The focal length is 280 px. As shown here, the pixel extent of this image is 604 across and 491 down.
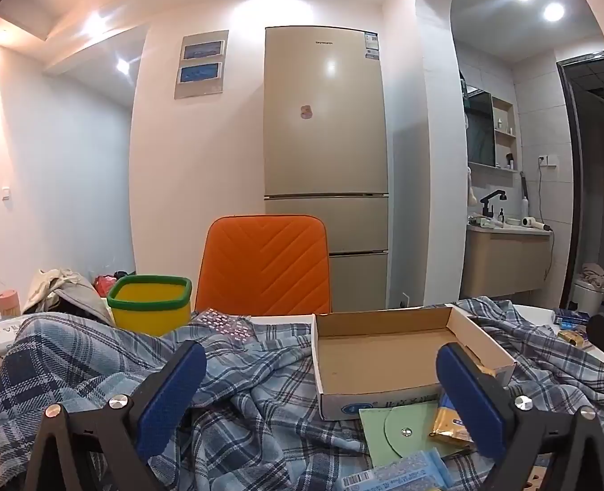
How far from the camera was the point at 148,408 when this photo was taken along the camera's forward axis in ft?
0.202

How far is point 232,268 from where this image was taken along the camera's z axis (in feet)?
2.385

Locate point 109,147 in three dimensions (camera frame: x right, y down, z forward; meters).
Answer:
(-2.309, -1.210, 2.552)

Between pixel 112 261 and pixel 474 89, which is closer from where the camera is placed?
pixel 474 89

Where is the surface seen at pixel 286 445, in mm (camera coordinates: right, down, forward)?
(-18, 183, 205)

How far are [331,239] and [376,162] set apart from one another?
1.241ft

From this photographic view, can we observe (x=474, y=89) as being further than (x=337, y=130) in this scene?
Yes

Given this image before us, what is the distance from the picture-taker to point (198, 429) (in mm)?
191

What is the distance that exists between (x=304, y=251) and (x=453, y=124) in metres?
1.093

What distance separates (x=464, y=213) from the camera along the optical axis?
1229 mm

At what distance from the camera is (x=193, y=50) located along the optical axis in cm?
136.4

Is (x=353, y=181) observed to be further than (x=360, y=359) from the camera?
Yes

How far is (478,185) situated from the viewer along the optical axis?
5.420 ft

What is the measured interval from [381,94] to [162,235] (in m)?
1.444

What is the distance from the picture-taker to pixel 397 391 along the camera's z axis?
22.7 cm

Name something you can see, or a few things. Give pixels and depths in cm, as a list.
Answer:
- orange chair (267, 265): 71.3 cm
- blue tissue pack (392, 484): 12.8 cm
- empty open cardboard box (388, 354): 35.1 cm
- crumpled blue plaid cloth (249, 394): 25.7 cm
- green card (397, 430): 19.3 cm

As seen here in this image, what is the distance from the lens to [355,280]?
116.1cm

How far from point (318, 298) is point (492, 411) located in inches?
24.41
